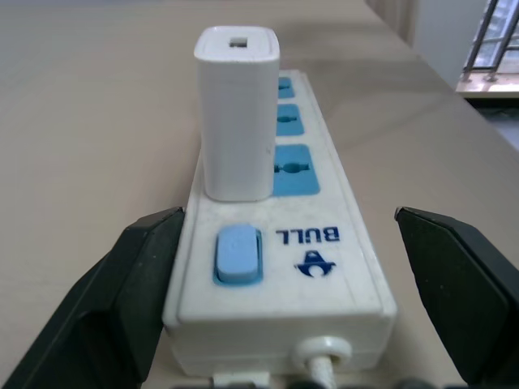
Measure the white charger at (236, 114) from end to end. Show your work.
True size ≈ 5.6 cm
Opposite edges: (236, 26), (236, 202)
Apparent size = 202 - 26 = 176 px
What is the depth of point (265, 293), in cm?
7.9
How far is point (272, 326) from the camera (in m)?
0.076
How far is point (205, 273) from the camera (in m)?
0.083
